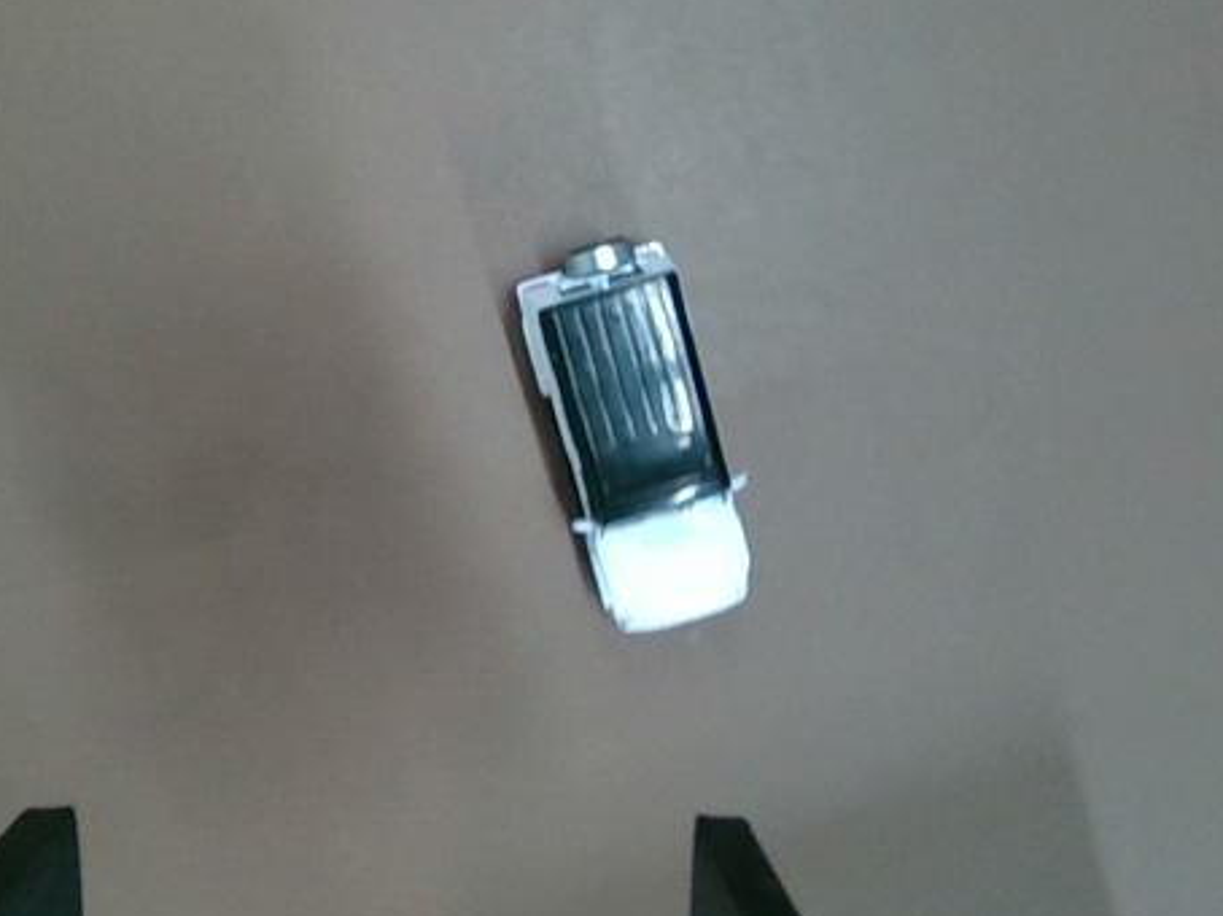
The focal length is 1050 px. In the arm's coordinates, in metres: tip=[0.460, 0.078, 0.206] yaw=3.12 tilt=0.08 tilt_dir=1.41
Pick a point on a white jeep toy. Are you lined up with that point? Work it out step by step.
White jeep toy: at (639, 432)
Going straight down, the gripper lands at: (434, 512)
Error right in the picture ≈ 0.067 m
Error up in the picture ≈ 0.034 m
Picture right, in the arm's axes = (cos(yaw), sin(yaw)) = (cos(3.12), sin(3.12)) = (-1.000, 0.022)
Picture up, in the arm's axes = (-sin(yaw), cos(yaw)) = (-0.022, -1.000)
Move = error right · picture right + error up · picture up = 0.067 · (-1.000, 0.022) + 0.034 · (-0.022, -1.000) = (-0.068, -0.033) m
Target = tip + move = (0.460, 0.078) + (-0.068, -0.033) = (0.392, 0.045) m
Length of the move = √((-0.068)² + (-0.033)²) = 0.076 m
Lined up (within 0.02 m)? 0.076 ≥ 0.02, so no
